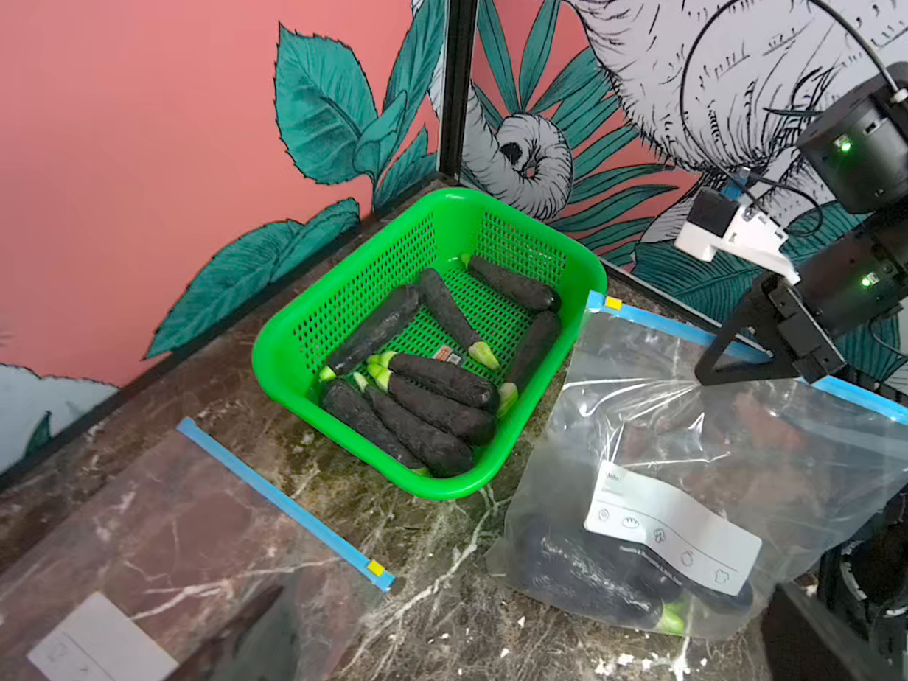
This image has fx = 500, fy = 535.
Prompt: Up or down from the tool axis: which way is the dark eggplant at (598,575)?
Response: down

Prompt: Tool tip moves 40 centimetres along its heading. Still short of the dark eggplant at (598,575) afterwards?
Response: no

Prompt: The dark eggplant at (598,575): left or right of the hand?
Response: right

